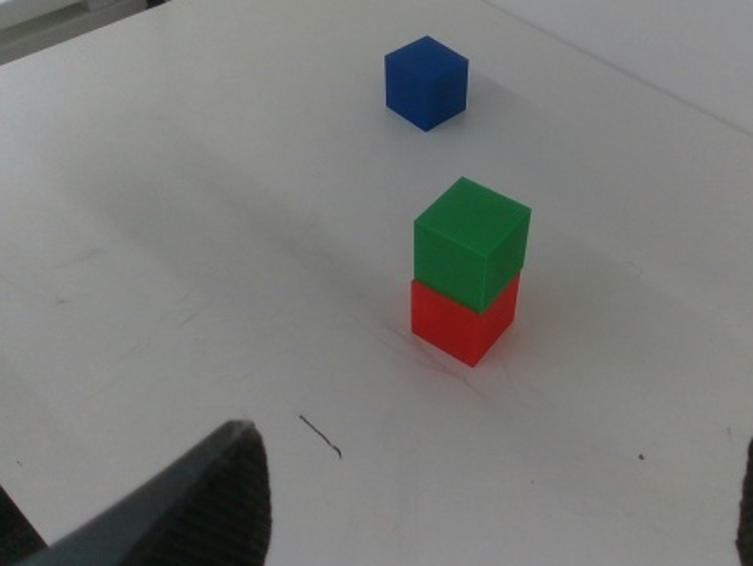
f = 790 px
Distance from the fingertips to the green cube at pixel column 473, row 227: 33.8 cm.
